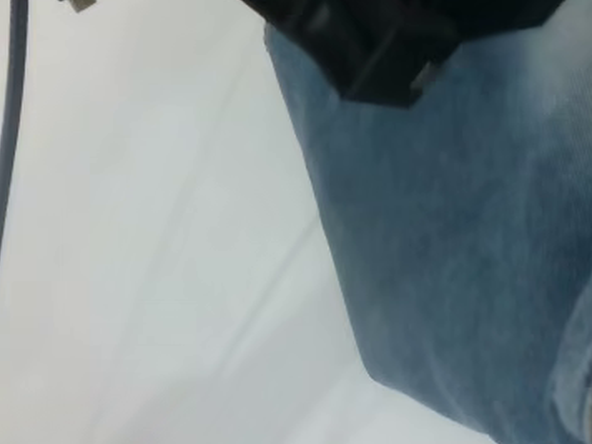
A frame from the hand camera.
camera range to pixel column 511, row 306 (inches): 12.1
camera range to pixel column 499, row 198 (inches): 12.7
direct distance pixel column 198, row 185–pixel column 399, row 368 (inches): 7.4
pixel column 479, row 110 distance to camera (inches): 13.3
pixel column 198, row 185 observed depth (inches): 19.6
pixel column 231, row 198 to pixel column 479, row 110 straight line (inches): 6.6
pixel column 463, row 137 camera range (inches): 13.4
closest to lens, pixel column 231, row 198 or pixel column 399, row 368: pixel column 399, row 368
